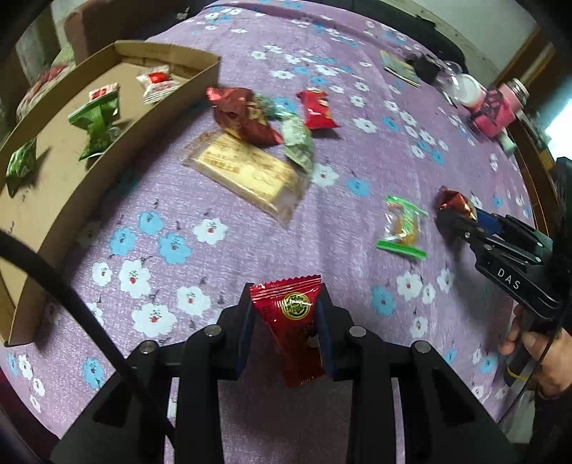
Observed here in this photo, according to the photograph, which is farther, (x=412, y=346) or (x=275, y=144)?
(x=275, y=144)

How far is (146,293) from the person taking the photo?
0.367 ft

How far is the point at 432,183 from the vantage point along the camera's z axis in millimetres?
192

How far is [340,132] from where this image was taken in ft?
0.611

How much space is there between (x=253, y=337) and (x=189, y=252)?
6.4 centimetres

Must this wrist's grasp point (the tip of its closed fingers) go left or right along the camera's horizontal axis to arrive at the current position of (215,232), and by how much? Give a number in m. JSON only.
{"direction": "left", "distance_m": 0.043}

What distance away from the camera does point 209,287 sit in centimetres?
12.2

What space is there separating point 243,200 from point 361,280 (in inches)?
3.84

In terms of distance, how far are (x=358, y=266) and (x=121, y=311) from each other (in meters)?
0.161

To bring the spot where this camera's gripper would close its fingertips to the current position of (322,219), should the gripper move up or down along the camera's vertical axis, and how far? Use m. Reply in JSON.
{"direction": "up", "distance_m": 0.046}

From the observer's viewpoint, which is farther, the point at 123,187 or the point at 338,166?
the point at 338,166

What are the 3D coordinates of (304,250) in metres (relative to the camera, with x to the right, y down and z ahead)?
(0.013, 0.010, 0.142)

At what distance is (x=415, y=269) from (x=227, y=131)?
0.182 meters

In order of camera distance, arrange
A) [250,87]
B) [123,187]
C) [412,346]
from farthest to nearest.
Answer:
[250,87]
[123,187]
[412,346]

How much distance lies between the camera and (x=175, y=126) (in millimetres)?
155

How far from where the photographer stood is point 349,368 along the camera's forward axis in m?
0.063

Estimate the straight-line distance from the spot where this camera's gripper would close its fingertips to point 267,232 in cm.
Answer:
3.9

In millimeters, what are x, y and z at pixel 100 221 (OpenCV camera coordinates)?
(-133, -10, 118)

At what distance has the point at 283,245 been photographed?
5.53 inches

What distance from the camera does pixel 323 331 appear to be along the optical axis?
0.275 feet

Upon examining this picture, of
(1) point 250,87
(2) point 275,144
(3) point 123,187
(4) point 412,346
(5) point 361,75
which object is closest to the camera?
(4) point 412,346

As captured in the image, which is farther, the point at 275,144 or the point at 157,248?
the point at 275,144

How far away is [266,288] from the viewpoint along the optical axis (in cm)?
10.2

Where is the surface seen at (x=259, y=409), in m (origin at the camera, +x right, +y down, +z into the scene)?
(-0.015, 0.105, 0.101)

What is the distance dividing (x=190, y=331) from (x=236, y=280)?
4.3cm

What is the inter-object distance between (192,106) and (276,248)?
0.499 ft

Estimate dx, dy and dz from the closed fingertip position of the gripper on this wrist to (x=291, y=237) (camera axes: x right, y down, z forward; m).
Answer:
(0.005, -0.034, 0.013)
